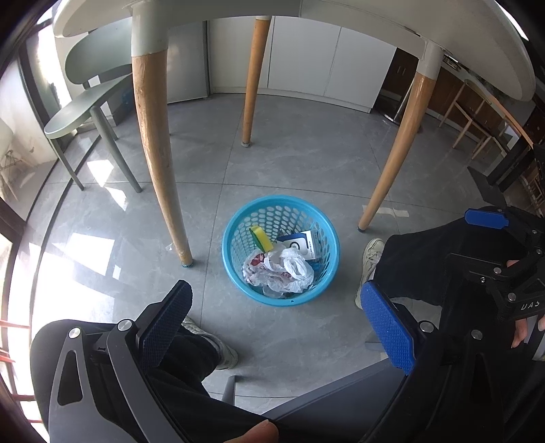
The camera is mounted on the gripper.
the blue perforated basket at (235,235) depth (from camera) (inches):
19.2
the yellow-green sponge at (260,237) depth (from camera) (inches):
18.7
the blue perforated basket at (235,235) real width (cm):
26.1
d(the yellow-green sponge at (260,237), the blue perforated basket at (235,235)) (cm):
6.2
